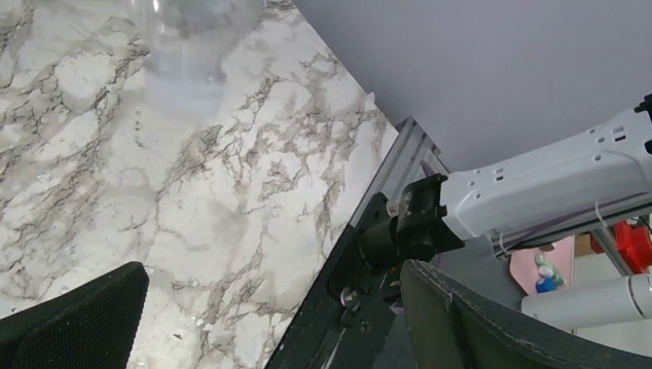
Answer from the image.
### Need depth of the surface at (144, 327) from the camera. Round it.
The surface at (144, 327) appears at a camera distance of 38 cm.

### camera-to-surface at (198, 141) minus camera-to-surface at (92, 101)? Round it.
In this image, the surface at (198, 141) is behind the surface at (92, 101) by roughly 7 cm.

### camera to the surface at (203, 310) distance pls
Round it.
The distance between the lens and the surface at (203, 310) is 42 cm.

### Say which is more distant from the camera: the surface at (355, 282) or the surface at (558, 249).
Comparing the surface at (558, 249) and the surface at (355, 282), the more distant object is the surface at (558, 249).

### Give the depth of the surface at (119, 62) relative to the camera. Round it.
The surface at (119, 62) appears at a camera distance of 47 cm.

